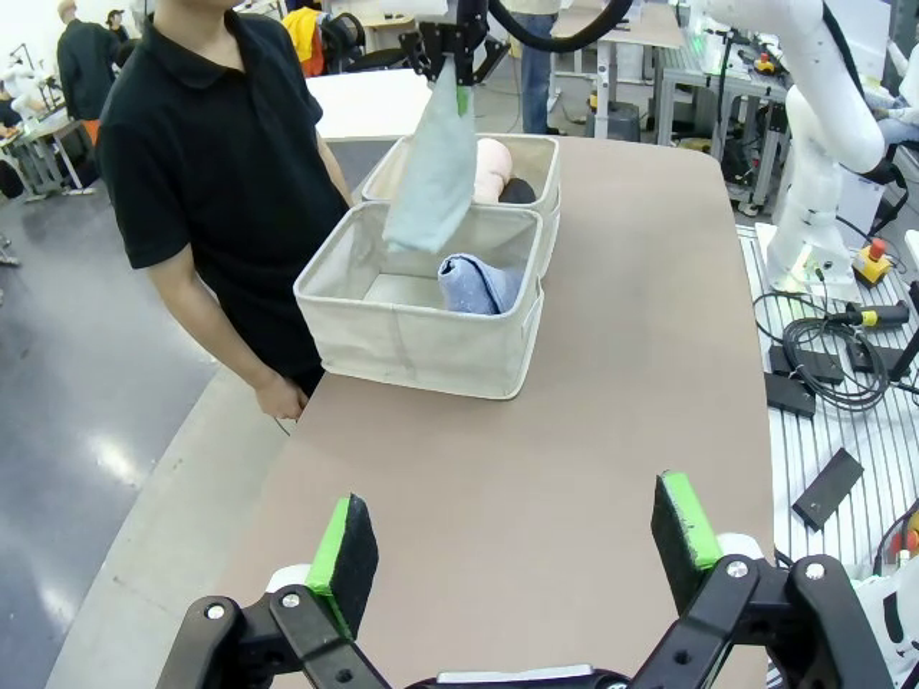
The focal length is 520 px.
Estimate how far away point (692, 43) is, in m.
2.30
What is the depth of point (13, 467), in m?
1.71
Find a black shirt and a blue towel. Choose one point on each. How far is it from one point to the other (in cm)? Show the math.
Black shirt: at (208, 151), depth ≈ 61.6 cm
Blue towel: at (474, 287), depth ≈ 56.0 cm
Difference in the image plane ≈ 40.9 cm
Depth difference = 61.6 - 56.0 = 5.6 cm
Total distance = sqrt(difference in the image plane^2 + depth difference^2) = sqrt(40.9^2 + 5.6^2) = 41.3 cm
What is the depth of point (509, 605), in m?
0.47
